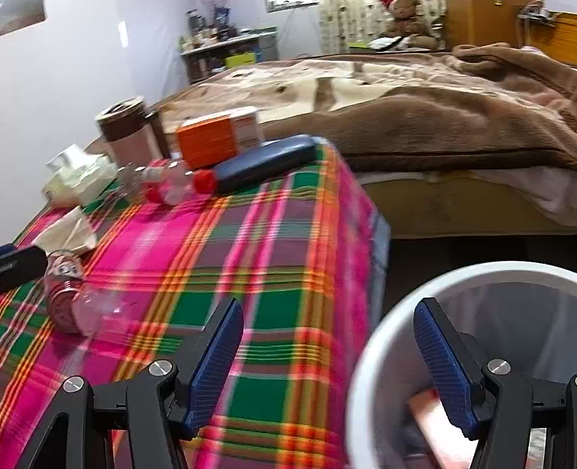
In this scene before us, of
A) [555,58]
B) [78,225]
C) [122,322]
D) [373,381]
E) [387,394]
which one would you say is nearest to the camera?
[373,381]

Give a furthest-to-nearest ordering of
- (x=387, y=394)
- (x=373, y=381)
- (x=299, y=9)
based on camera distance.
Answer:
(x=299, y=9) > (x=387, y=394) > (x=373, y=381)

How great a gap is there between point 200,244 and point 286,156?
165 mm

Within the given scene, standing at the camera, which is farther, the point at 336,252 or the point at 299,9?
the point at 299,9

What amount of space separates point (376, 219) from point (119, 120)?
0.446m

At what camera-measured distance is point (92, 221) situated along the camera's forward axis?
1.374ft

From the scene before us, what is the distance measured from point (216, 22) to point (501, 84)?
95.84 inches

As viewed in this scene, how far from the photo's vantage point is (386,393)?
19.5 cm

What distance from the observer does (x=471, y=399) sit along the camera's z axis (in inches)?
2.37

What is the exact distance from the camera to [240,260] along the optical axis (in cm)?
28.7

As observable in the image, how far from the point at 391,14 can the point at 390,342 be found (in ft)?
8.824

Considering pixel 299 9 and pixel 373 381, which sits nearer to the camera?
pixel 373 381

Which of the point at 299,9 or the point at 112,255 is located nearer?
the point at 112,255

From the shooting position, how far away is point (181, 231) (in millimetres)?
347

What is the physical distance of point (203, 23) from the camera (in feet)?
7.614

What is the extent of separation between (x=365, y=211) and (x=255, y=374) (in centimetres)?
33.5

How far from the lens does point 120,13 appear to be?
59.27 inches

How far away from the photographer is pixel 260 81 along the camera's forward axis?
133.1cm

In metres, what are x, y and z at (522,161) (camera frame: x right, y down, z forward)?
(0.447, -0.140, 0.485)

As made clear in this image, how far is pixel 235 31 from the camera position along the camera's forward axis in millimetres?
2326

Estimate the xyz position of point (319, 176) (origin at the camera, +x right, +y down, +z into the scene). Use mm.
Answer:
(37, -71, 388)

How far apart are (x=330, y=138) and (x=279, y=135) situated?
12.3cm

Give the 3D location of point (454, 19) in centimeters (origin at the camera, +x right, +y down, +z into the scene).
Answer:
(113.4, -154.0, 166.6)
